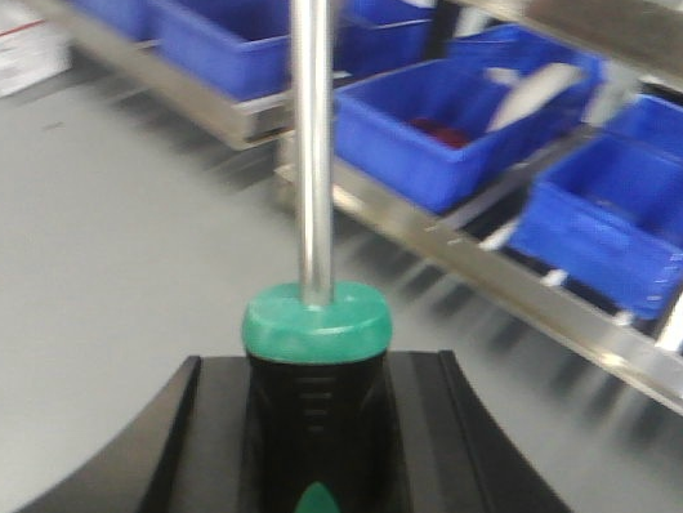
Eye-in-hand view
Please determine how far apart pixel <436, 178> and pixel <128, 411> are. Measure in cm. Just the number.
78.5

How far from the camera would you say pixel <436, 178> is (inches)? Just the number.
51.6

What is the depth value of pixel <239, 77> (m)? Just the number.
1.556

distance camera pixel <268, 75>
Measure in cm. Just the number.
160.6

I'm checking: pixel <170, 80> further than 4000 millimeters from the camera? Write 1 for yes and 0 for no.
0

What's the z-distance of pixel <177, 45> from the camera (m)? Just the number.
1.680

